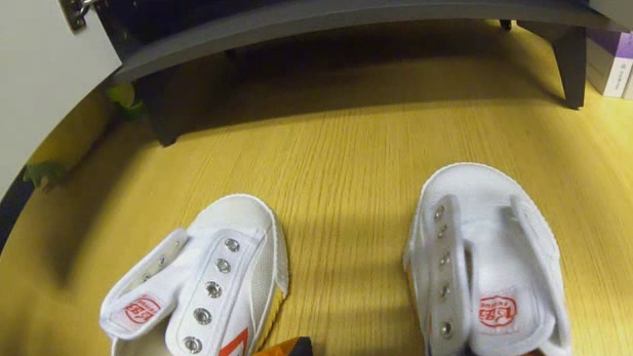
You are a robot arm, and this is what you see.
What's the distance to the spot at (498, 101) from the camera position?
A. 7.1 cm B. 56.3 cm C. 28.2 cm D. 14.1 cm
C

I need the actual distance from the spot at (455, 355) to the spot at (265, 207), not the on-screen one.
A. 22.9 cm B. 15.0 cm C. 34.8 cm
B

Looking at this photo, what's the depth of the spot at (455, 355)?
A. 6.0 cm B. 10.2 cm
B

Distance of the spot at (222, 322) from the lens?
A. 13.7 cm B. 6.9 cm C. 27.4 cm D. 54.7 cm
A

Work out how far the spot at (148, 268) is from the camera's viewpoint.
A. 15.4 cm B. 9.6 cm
A

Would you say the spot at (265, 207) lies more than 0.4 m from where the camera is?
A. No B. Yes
A

